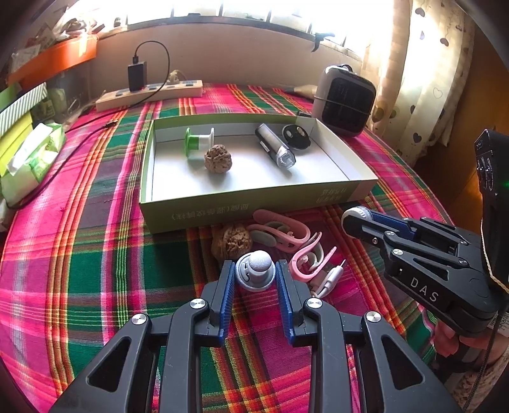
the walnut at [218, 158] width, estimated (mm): 26
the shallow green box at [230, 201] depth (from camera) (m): 0.141
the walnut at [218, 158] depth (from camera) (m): 0.176
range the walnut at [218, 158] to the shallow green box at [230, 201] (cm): 5.8
